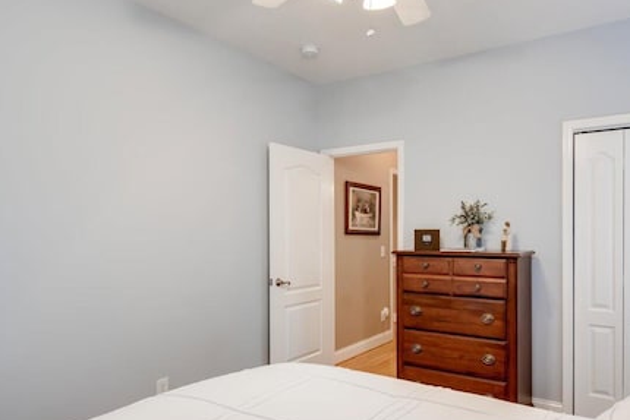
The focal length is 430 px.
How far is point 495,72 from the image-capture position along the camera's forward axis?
10.1ft

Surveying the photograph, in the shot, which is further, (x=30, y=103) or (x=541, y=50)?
(x=541, y=50)

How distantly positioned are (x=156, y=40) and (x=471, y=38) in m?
2.06

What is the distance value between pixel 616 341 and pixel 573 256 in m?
0.60

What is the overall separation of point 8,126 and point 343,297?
9.76ft

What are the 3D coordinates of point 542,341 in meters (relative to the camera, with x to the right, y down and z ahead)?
(1.58, 0.91, 2.76)

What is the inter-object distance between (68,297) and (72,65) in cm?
123

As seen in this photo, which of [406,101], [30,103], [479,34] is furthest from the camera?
[406,101]

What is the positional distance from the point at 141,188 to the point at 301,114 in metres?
1.66

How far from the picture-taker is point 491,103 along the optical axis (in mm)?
3093

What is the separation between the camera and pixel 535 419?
1.23 meters

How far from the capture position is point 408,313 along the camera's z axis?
2.89 meters

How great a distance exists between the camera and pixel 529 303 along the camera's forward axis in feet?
9.16

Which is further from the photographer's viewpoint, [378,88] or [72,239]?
[378,88]

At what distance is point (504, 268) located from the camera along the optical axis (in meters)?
2.54

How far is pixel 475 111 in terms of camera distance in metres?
3.17

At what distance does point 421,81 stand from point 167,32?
1.85m

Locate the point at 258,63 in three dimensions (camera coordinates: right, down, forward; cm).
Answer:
(-42, -114, 353)

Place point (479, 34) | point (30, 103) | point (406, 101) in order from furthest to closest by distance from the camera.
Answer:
point (406, 101) > point (479, 34) > point (30, 103)

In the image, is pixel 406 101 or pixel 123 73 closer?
pixel 123 73

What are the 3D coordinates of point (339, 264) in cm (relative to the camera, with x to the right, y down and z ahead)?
(26, 55, 431)

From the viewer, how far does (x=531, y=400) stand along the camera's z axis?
108 inches

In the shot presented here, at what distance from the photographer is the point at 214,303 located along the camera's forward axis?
123 inches
